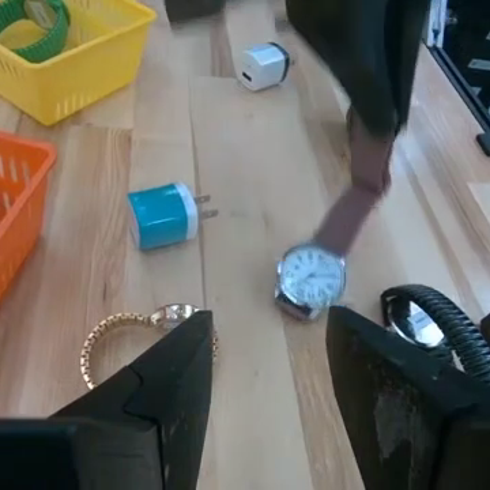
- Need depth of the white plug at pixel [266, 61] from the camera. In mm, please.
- 361 millimetres.
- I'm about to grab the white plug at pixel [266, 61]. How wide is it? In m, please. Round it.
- 0.05 metres.
